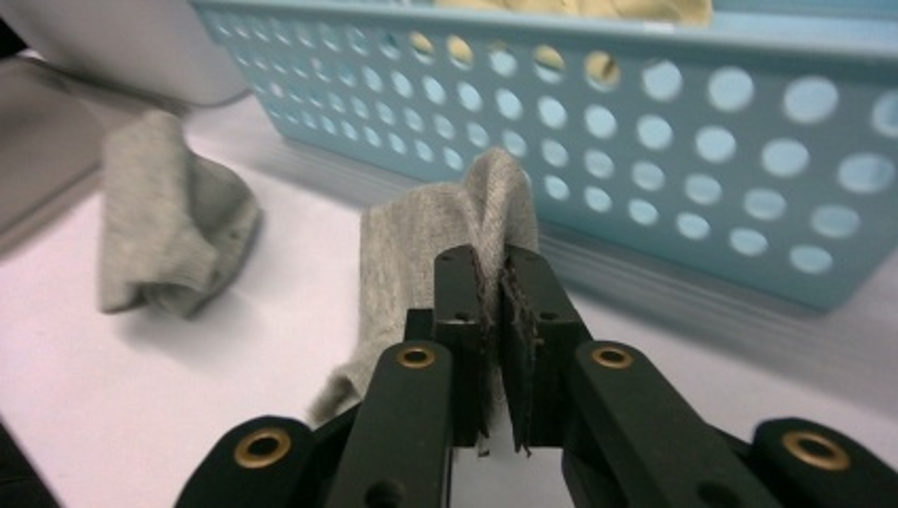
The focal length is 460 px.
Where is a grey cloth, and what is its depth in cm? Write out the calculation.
Location: (183, 208)
Edges: (177, 314), (183, 136)
Size in the image = sqrt((183 - 177)^2 + (314 - 136)^2) = 178 px
Actual size: about 7.4 cm
Depth = focal length * actual size / size in the image = 460 * 7.4 / 178 = 19.1 cm
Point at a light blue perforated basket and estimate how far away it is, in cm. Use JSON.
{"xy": [706, 153], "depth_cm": 11.8}
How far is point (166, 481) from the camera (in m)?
0.143
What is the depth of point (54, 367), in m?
0.185
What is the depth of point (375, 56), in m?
0.164
